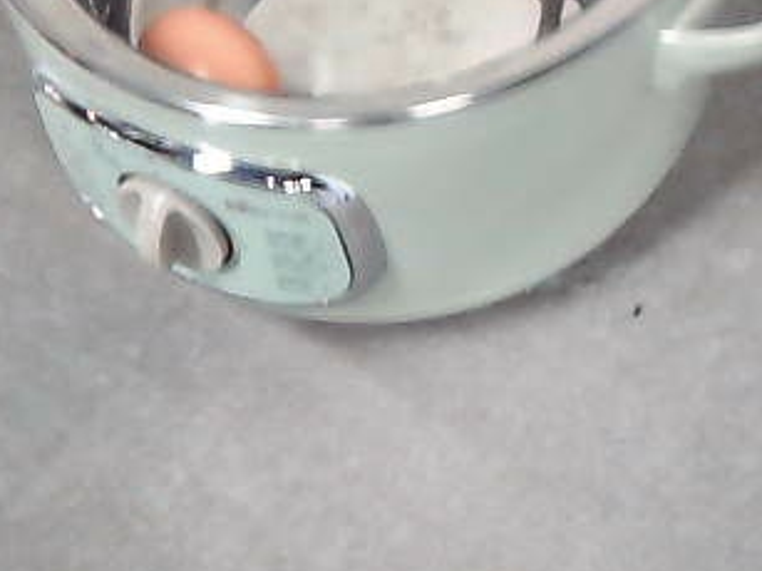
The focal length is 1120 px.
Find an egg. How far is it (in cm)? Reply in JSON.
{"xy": [199, 43], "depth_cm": 37.6}
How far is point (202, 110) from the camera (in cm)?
30.3
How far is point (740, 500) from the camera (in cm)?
38.6
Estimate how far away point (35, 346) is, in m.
0.434
